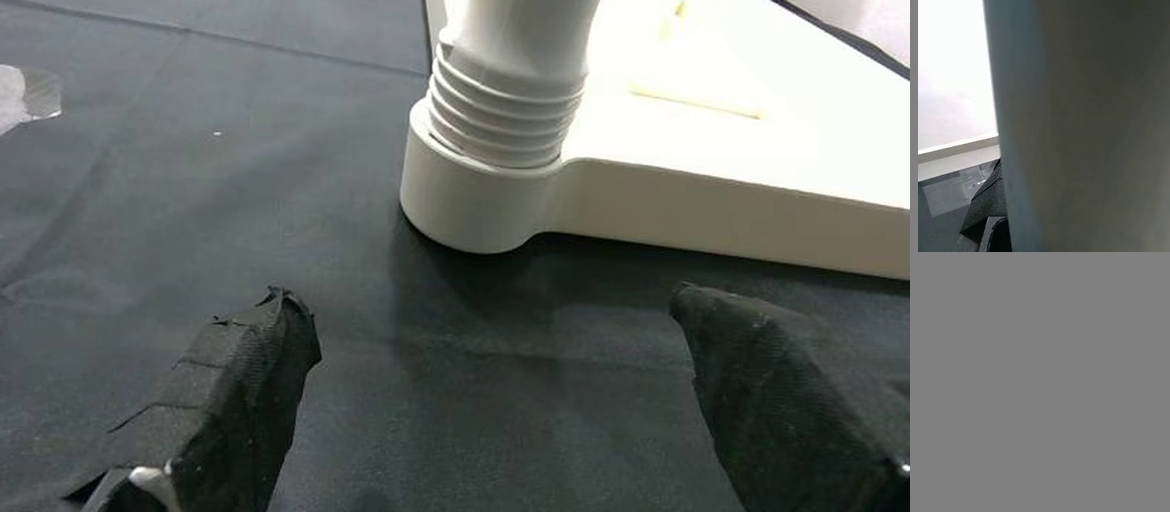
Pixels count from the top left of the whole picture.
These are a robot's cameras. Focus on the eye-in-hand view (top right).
From the camera, how far is the leg at pixel (1116, 118), in millimeters? -> 52 mm
From the camera, how far is the surface at (978, 170), in millimeters? -> 342 mm
From the camera, how far is the surface at (1105, 237), in millimeters? -> 73 mm
From the camera, how far is the surface at (1162, 134), in millimeters? -> 59 mm
From the camera, how far is the surface at (1023, 144), in millimeters? -> 62 mm
From the camera, how far is the surface at (1117, 230), in millimeters? -> 76 mm
Estimate the camera's range to the surface at (989, 194). Answer in millimeters. -> 80 mm
